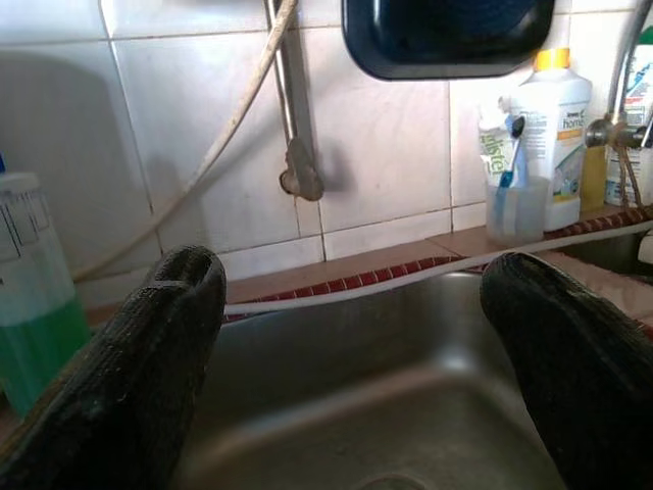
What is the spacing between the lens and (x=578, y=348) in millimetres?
68

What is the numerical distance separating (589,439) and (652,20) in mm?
721

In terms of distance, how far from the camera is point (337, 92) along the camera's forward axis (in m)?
0.48

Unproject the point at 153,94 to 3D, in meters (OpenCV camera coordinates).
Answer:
(-0.180, -0.154, 0.418)

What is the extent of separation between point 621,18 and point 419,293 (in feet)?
1.64

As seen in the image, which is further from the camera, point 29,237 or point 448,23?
point 448,23

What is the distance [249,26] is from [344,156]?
0.580ft

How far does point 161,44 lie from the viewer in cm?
41.0

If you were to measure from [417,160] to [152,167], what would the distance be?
12.76 inches

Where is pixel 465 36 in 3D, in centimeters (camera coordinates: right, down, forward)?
(15.8, -23.9, 46.6)

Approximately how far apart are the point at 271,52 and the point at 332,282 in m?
0.25

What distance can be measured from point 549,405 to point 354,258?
0.46m

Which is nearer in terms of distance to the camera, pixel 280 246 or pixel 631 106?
pixel 280 246

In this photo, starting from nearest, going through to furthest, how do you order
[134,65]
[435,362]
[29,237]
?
[29,237] < [134,65] < [435,362]

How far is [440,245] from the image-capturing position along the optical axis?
0.54 meters

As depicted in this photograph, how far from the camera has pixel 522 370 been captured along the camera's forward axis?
0.276 ft

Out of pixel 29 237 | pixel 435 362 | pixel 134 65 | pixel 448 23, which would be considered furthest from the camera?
pixel 435 362

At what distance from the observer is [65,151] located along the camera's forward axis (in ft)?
1.33

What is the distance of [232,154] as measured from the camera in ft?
1.50

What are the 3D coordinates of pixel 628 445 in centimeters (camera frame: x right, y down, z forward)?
(4.3, 2.9, 5.9)

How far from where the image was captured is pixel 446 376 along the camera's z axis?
0.50 meters

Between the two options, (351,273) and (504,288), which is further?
(351,273)

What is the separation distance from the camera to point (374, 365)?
0.49 meters
